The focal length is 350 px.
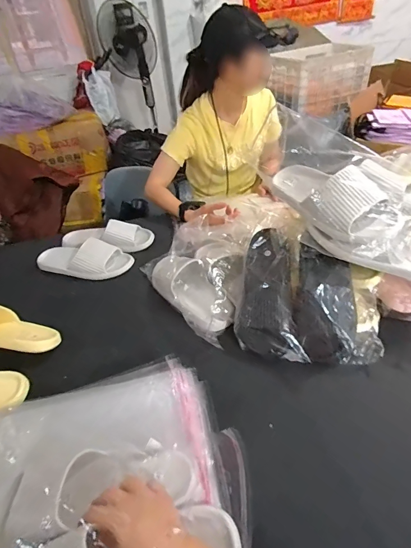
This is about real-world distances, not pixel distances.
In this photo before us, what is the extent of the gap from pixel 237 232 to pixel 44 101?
73.04 inches

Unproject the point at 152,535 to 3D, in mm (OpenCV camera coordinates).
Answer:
(-57, 281, 377)

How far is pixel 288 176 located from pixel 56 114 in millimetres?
2034

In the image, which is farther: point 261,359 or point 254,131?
point 254,131

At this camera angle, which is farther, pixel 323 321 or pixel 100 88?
pixel 100 88

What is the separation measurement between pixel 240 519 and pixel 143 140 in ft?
7.938

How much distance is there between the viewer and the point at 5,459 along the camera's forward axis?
20.07 inches

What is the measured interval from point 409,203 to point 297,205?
189 millimetres

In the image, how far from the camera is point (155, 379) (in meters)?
0.591

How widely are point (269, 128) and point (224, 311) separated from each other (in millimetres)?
875

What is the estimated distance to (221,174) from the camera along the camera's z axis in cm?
127.7

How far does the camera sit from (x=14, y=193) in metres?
1.542

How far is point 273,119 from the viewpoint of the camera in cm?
129.1

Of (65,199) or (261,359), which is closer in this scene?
(261,359)

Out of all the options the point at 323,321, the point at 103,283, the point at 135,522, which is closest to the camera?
the point at 135,522

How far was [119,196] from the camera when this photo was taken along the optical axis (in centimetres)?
162.7

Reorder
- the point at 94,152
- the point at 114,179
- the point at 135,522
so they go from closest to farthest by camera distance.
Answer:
the point at 135,522 → the point at 114,179 → the point at 94,152

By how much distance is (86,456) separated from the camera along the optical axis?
52.1cm

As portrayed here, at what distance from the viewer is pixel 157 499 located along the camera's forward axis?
417mm

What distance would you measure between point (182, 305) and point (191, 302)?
0.025 metres

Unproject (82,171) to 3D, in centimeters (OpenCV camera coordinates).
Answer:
(-86.4, -72.2, 247.6)

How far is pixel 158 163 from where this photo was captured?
46.12 inches

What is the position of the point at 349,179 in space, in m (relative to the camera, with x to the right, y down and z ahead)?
(0.250, -0.164, 0.611)
